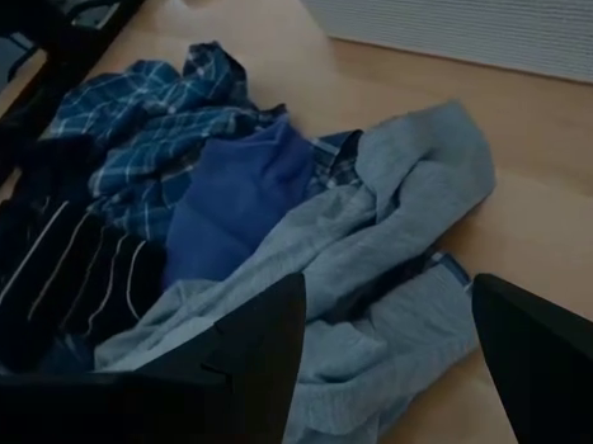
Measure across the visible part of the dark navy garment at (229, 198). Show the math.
True size ≈ 13.2 cm
Opposite edges: (168, 261), (295, 130)
Apparent size = √((295 - 168)² + (261 - 130)²) = 182 px
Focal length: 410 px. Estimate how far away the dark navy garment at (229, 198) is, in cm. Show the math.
Depth = focal length × true size / apparent size = 410 × 13.2 / 182 = 29.7 cm
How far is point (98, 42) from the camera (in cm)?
55.8
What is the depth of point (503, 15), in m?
0.268
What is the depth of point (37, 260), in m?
0.277
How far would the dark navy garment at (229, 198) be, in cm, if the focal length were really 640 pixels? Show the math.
Depth = focal length × true size / apparent size = 640 × 13.2 / 182 = 46.4 cm
